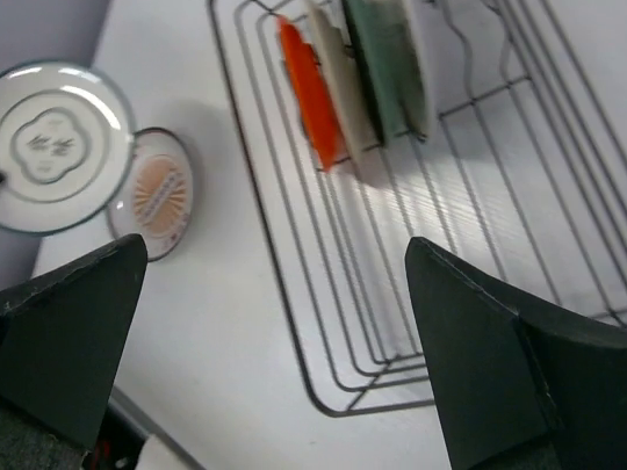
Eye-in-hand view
Prompt: For alignment with the white plate at (50, 124), would you move the gripper left or right? Format: JSON
Response: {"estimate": "left"}

Prompt: Estimate how much forward motion is left before the fingertips draw level with the white plate at (50, 124). In centimeters, please. A rough figure will do. Format: JSON
Response: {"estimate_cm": 25}

